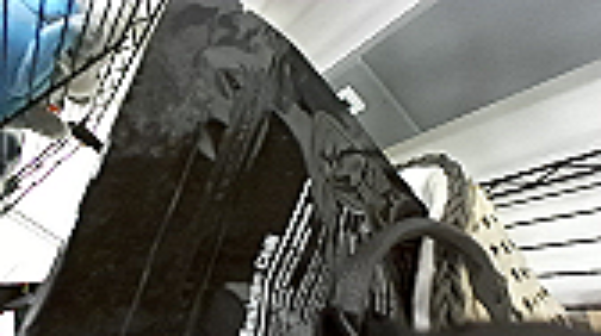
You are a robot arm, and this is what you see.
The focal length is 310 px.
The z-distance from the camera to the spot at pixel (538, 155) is 399 millimeters.
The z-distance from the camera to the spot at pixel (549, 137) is 378 millimeters.
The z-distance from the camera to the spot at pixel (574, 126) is 359 millimeters.
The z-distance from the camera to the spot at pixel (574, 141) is 370 millimeters.
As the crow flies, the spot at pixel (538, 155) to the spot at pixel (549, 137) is 30 millimeters.
